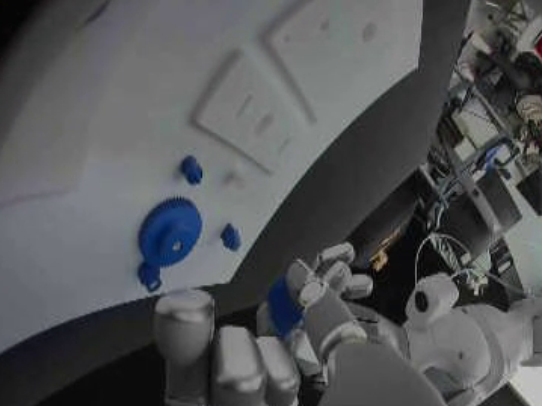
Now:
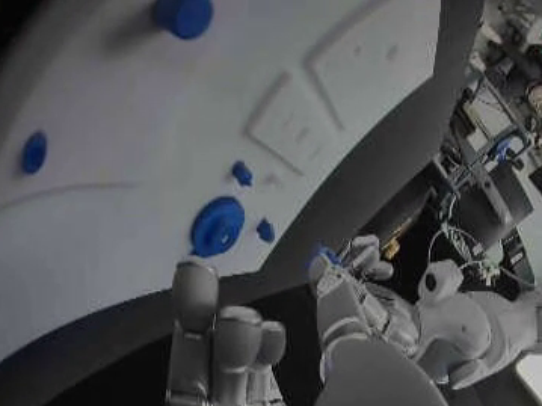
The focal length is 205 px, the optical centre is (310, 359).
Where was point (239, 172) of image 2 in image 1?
[189, 169]
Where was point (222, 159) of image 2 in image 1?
[166, 153]
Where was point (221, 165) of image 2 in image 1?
[165, 160]
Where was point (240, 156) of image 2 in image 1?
[189, 149]
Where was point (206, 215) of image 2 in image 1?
[153, 219]
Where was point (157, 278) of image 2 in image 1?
[108, 291]
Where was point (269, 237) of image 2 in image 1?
[235, 245]
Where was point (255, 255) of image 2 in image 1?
[223, 265]
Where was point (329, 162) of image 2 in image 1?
[302, 159]
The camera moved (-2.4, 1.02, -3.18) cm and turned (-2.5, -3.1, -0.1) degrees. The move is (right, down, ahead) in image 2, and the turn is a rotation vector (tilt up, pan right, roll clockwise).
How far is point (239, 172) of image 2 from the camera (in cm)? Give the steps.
Match in image 1: (189, 169)
Lens distortion: too large to triangulate
Estimated depth ≈ 14.1 cm
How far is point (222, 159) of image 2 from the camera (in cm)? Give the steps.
Match in image 1: (166, 153)
Lens distortion: too large to triangulate
Estimated depth ≈ 12.6 cm
